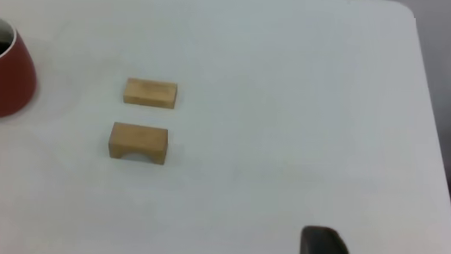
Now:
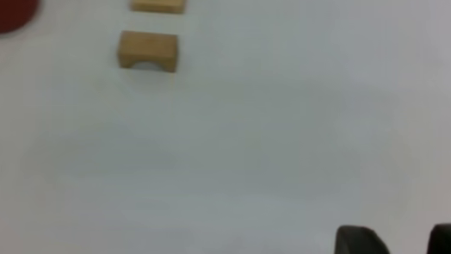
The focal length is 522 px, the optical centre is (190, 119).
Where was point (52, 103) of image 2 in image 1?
[39, 190]
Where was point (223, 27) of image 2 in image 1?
[211, 123]
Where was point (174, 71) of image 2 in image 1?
[163, 163]
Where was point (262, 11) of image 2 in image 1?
[248, 110]
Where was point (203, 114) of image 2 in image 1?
[189, 207]
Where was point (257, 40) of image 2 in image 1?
[243, 137]
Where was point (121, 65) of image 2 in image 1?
[112, 155]
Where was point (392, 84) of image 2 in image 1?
[371, 187]
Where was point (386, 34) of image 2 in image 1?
[365, 138]
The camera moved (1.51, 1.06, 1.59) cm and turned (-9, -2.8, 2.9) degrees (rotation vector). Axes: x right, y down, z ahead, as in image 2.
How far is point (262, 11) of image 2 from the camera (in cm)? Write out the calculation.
Match in image 1: (248, 110)
Lens distortion: small
Corrected for the turn = (248, 110) rotated by (9, 2.8, -2.9) degrees = (272, 23)
Disparity in y = 23 − 11 = 12 px
Pixels from centre = 23 − 119 = -96 px
Depth = (focal length × move down − pixels from centre × move ahead) ÷ disparity = (522 × 1.06 − (-96) × 1.59) ÷ 12 = (553.32 − (-152.64)) ÷ 12 = 705.96 ÷ 12 = 58.8 cm
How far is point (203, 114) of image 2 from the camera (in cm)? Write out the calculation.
Match in image 1: (189, 207)
Lens distortion: small
Corrected for the turn = (189, 207) rotated by (9, 2.8, -2.9) degrees = (217, 124)
Disparity in x = 217 − 203 = 14 px
Pixels from centre = 217 − 190 = 27 px
Depth = (focal length × move right − pixels from centre × move ahead) ÷ disparity = (522 × 1.51 − 27 × 1.59) ÷ 14 = (788.22 − 42.93) ÷ 14 = 745.29 ÷ 14 = 53.2 cm
